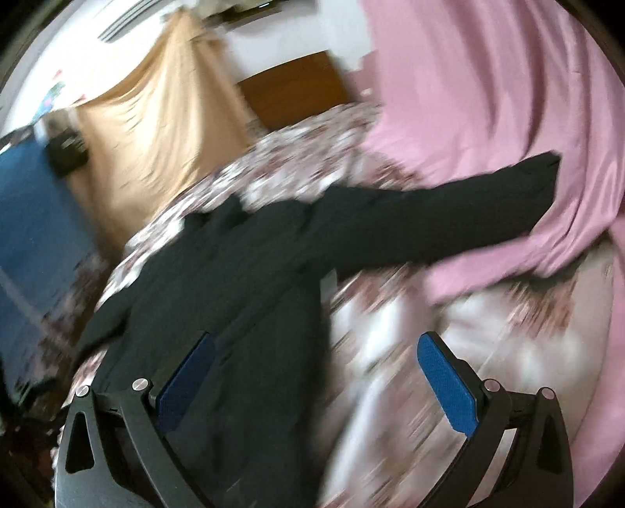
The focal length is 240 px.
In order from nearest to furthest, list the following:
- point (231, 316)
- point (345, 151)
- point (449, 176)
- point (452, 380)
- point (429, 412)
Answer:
point (452, 380) < point (429, 412) < point (231, 316) < point (449, 176) < point (345, 151)

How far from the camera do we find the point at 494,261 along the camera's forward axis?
0.717 feet

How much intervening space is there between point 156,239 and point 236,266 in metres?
0.549

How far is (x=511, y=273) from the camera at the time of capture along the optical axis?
0.648 ft

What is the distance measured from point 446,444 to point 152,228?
1.002 metres

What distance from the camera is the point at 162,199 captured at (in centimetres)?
113.5

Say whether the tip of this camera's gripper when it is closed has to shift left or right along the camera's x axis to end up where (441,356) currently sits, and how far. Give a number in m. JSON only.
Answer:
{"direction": "right", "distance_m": 0.052}

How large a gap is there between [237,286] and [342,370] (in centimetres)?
21.7

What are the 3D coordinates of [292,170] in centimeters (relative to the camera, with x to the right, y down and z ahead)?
(-6.6, -29.9, 71.8)

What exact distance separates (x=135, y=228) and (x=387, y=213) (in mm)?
1445

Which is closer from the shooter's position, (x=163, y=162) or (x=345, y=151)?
(x=345, y=151)

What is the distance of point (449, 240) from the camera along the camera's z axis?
24.9 cm

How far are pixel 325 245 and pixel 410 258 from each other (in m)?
0.108

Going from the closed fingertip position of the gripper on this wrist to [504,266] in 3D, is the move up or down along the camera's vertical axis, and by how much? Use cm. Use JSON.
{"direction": "up", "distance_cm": 3.6}

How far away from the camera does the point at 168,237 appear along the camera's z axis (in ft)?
2.263

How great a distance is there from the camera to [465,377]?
0.069m

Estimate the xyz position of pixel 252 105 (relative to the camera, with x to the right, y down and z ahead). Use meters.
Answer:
(-0.421, -1.109, 1.366)

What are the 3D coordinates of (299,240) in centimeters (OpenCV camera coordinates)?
(-2.2, -3.8, 36.3)

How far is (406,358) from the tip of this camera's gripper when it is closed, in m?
0.085

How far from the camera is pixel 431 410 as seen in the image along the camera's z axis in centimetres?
13.2

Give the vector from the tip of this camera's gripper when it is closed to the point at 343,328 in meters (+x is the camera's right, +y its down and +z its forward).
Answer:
(0.028, 0.024, 0.099)

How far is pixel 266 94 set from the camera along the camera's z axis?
4.399 ft

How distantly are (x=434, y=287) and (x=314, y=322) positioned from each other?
124 millimetres

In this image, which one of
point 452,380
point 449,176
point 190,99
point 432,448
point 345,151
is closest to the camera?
point 452,380

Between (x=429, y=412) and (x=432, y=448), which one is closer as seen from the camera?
(x=432, y=448)

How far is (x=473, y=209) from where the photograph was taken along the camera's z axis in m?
0.255
